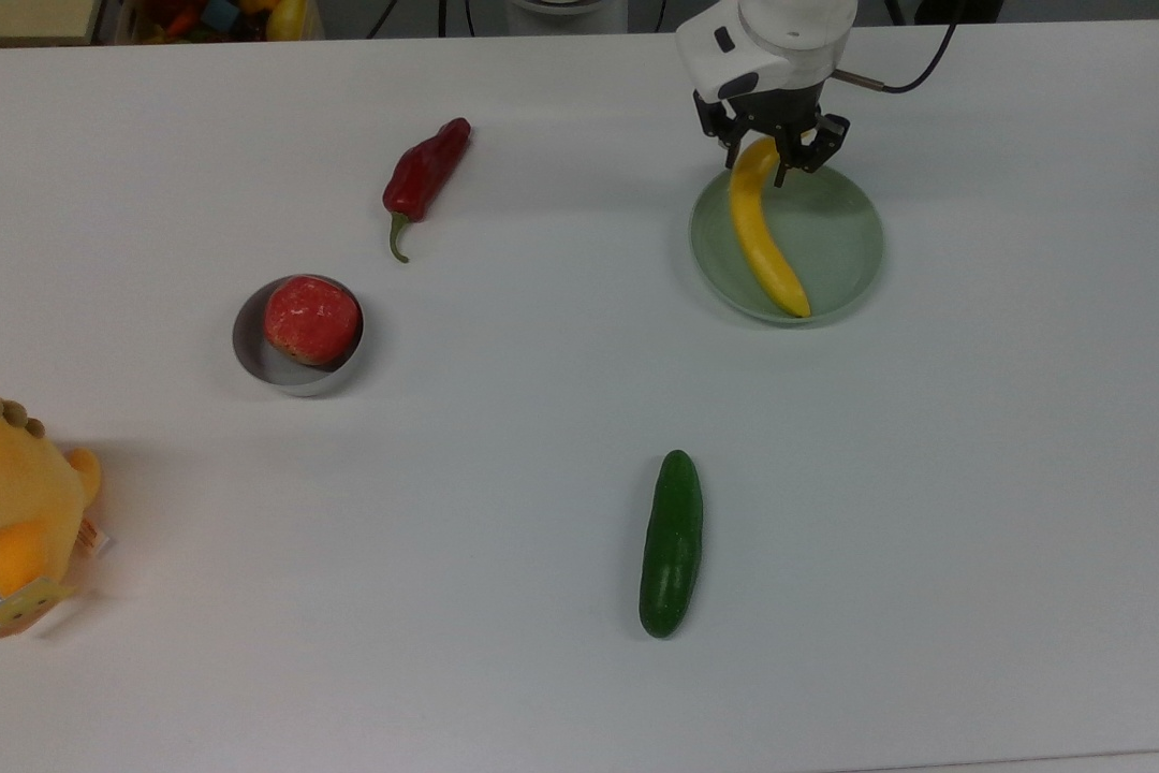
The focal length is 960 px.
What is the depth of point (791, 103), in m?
0.78
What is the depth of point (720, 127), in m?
0.88
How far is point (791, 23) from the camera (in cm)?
68.4
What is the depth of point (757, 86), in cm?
73.6
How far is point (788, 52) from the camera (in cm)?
70.7
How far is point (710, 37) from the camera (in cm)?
72.5
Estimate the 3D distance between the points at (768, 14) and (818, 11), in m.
0.04
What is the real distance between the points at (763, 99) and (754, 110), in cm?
1.8
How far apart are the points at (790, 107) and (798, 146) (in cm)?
10.3
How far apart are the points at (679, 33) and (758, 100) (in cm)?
8.8
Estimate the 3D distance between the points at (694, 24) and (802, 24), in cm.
9.0
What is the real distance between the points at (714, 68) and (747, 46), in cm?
2.9
